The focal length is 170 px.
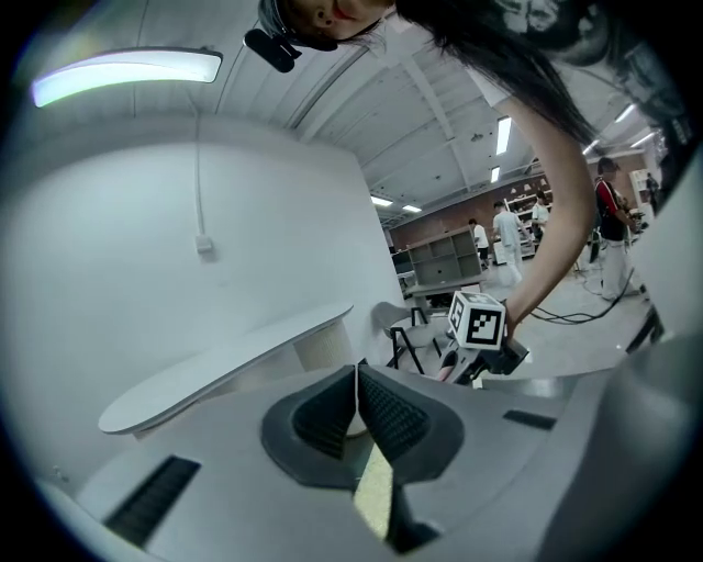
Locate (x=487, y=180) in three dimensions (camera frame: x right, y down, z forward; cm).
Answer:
(412.9, -308.1, 374.9)

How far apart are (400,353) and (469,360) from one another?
6.653 feet

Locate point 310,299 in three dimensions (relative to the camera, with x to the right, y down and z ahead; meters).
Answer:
(-0.324, 0.141, 1.257)

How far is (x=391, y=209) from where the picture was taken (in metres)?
4.401

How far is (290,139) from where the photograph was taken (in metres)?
1.372

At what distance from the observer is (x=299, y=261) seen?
124.7 centimetres

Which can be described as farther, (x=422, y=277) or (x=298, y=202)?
(x=422, y=277)

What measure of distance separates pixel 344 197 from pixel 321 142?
0.838m

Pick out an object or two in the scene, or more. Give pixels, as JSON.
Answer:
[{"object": "yellow seat", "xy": [372, 499]}]

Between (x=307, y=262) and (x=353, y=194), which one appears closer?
(x=307, y=262)

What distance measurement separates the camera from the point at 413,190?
394.7 cm

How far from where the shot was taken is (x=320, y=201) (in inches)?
59.56

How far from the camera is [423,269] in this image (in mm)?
2359

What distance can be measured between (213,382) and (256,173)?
1.425m

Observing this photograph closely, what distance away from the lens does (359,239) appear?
182.1 centimetres

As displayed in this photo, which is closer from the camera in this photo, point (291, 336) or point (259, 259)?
point (291, 336)

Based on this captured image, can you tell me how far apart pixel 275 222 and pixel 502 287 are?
4257mm

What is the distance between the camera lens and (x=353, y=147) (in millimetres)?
2046
